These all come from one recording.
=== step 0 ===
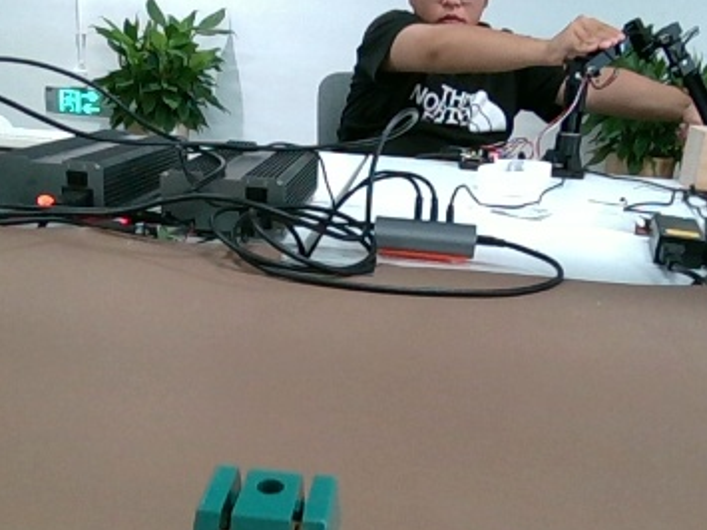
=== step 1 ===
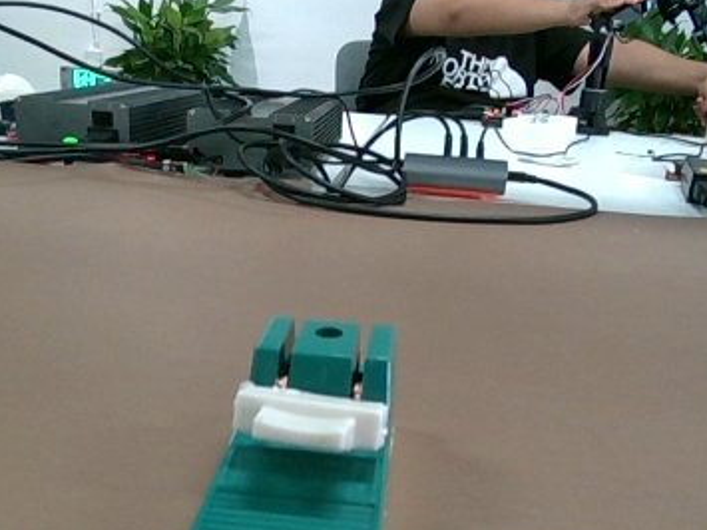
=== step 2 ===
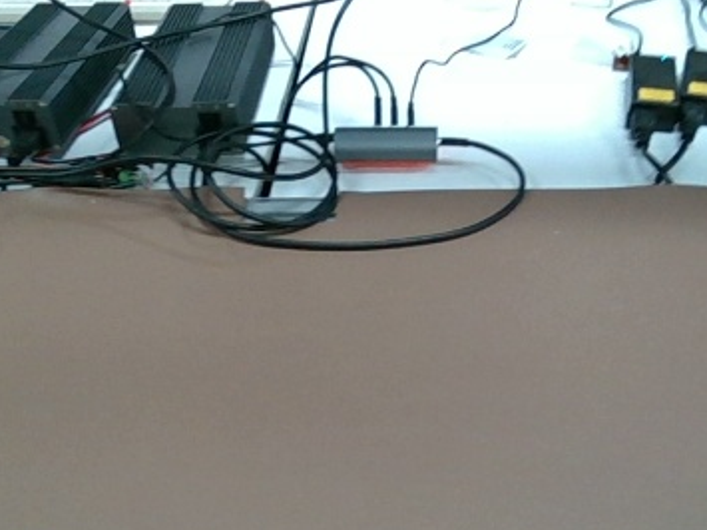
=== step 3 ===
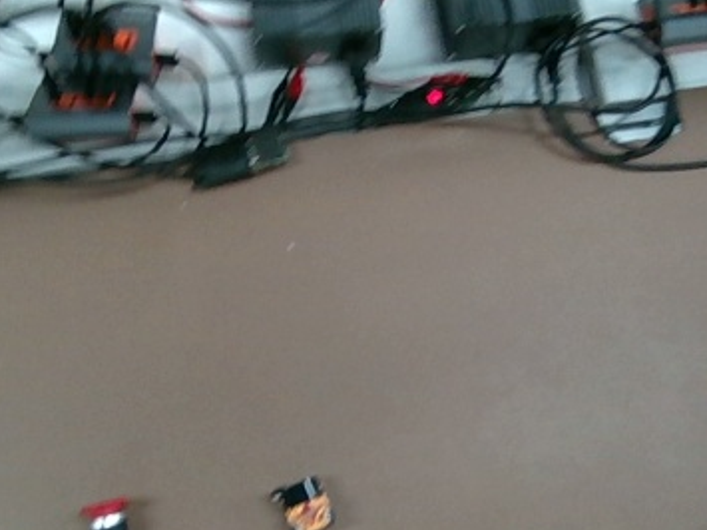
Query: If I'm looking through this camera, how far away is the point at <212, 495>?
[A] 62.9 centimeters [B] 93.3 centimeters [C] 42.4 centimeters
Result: [A] 62.9 centimeters
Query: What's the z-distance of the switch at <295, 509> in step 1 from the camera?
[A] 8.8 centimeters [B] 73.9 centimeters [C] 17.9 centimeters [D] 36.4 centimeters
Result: [C] 17.9 centimeters
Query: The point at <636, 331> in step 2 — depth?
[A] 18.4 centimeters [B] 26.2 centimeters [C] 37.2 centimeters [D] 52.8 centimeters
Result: [D] 52.8 centimeters
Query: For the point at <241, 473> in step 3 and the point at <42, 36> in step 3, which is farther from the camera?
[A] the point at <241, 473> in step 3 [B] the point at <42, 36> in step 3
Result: [B] the point at <42, 36> in step 3
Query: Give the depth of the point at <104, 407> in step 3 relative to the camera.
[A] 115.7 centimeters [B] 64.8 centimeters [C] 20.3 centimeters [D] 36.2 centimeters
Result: [B] 64.8 centimeters
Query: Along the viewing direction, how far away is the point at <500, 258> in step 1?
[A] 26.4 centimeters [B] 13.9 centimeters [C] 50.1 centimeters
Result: [C] 50.1 centimeters
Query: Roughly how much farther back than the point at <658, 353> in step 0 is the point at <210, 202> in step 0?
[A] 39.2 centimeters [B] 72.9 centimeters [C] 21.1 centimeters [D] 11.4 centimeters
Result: [C] 21.1 centimeters
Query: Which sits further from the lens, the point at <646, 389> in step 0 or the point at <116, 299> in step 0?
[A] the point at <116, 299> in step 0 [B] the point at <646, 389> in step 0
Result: [A] the point at <116, 299> in step 0
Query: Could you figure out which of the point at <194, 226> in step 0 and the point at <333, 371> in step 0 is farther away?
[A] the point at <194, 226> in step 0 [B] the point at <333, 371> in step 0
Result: [A] the point at <194, 226> in step 0
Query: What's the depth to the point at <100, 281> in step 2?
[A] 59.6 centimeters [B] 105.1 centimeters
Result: [A] 59.6 centimeters
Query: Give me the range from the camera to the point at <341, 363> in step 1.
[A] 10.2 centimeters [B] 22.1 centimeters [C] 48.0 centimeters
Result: [B] 22.1 centimeters
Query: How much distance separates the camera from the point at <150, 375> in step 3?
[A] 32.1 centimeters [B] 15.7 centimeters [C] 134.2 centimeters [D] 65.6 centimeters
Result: [D] 65.6 centimeters
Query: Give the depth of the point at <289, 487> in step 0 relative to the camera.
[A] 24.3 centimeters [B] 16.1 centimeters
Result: [A] 24.3 centimeters
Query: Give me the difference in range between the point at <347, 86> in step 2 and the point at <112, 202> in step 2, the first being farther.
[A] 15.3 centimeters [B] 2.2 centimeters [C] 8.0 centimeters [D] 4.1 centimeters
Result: [A] 15.3 centimeters
